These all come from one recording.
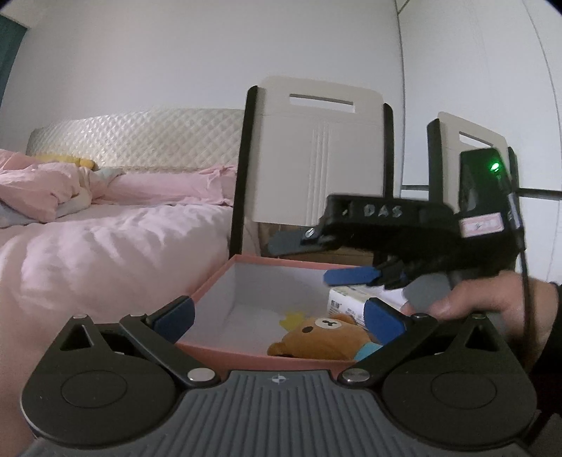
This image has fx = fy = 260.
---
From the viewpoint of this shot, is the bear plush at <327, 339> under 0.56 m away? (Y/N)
Y
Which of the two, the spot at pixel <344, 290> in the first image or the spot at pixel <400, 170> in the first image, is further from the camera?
the spot at pixel <400, 170> in the first image
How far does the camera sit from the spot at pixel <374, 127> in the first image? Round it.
0.53 m
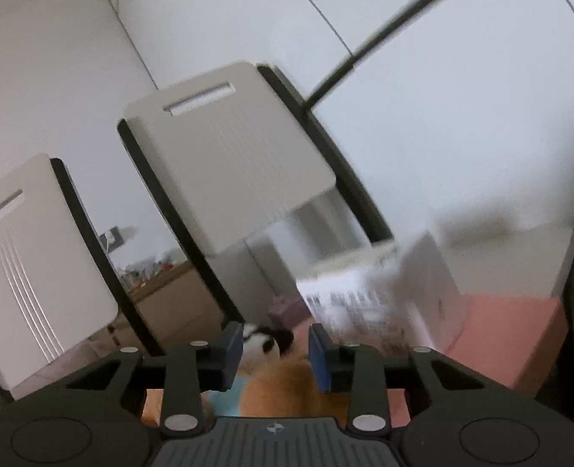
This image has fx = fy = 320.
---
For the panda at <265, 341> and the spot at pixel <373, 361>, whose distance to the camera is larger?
the panda at <265, 341>
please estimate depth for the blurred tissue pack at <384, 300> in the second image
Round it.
0.22 m
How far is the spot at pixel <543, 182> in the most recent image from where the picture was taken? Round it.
0.31 m
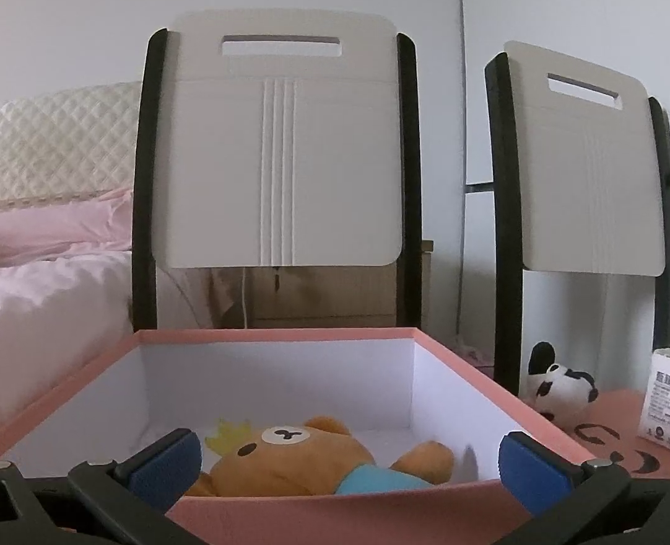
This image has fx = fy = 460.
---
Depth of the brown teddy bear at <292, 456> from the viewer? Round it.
0.28 m
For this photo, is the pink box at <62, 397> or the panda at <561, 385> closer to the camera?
the pink box
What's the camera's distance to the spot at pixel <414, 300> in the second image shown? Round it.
0.20 m
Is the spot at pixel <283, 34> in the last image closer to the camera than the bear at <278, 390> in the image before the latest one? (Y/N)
N
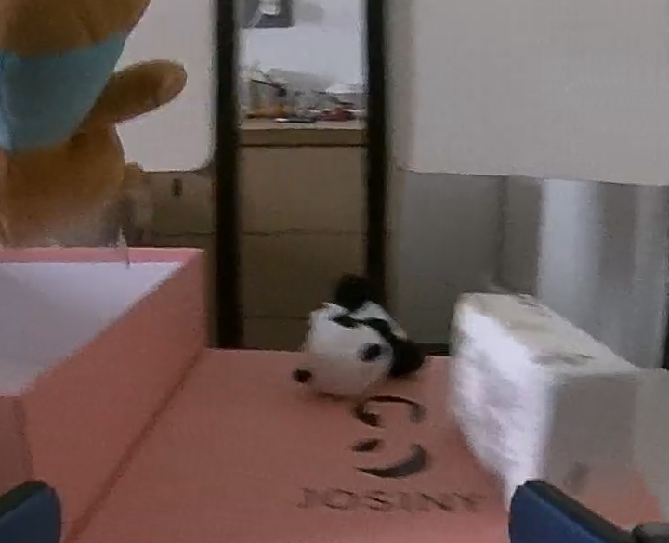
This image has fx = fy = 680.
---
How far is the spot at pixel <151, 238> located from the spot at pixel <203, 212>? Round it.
0.10 m
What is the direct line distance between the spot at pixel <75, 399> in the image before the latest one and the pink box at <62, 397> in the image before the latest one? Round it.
0.02 m
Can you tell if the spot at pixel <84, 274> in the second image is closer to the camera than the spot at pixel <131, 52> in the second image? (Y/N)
Y
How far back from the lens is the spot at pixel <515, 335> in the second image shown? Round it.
0.17 m
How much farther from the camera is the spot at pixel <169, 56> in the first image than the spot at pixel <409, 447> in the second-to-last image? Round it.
0.81 m
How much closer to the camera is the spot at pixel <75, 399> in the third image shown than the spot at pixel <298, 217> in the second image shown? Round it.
0.64 m
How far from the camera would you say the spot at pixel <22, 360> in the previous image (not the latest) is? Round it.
0.27 m
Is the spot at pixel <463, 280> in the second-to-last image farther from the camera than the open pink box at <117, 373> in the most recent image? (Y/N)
Y
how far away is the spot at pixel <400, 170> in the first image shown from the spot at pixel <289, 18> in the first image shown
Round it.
1.19 m
